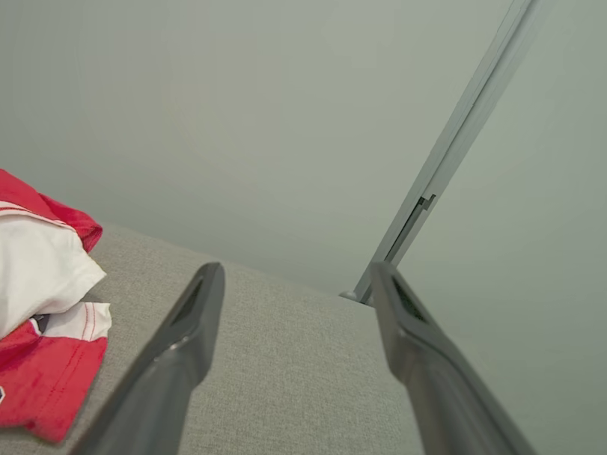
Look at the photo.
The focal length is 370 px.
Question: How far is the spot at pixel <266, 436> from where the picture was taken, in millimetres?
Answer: 242 millimetres.

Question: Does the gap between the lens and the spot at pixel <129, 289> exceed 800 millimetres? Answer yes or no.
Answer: No.

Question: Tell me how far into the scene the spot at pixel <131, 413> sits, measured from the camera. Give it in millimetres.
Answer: 63 millimetres.

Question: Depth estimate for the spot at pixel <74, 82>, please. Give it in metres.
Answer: 0.594 metres.

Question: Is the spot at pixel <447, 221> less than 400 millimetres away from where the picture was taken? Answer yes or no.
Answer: No.

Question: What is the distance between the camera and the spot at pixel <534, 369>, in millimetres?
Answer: 538 millimetres.

